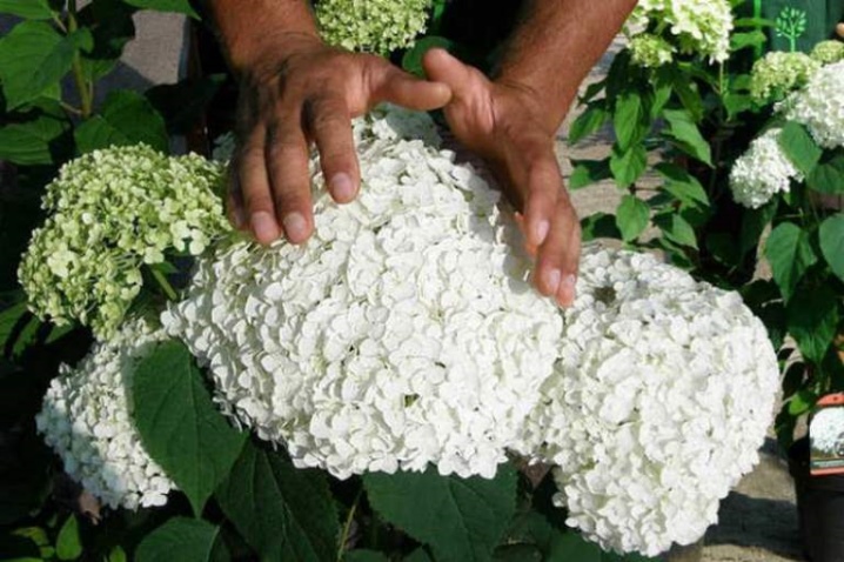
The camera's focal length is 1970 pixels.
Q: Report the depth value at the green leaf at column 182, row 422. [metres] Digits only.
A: 1.35
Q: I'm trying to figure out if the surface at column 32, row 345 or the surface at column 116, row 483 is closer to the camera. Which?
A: surface at column 116, row 483
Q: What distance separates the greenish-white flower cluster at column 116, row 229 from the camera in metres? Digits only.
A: 1.31
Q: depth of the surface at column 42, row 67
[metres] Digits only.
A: 1.54
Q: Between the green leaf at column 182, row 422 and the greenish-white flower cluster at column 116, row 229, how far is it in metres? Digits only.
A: 0.14
